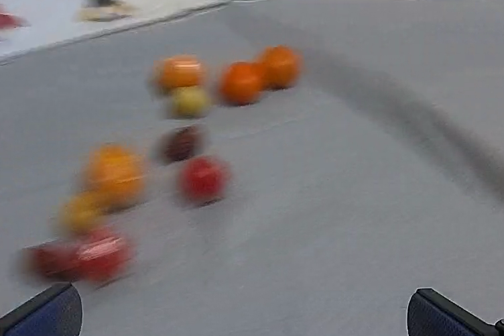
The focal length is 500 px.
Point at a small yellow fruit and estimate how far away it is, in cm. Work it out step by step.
Pixel: (84, 210)
Edges: (60, 212), (104, 212)
Size in the image = 104 − 60 = 44 px
Real size ≈ 2.7 cm
Depth = focal length × real size ÷ size in the image = 500 × 2.7 ÷ 44 = 30.7 cm
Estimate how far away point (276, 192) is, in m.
0.332
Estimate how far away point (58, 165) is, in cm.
34.3
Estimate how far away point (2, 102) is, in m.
0.398
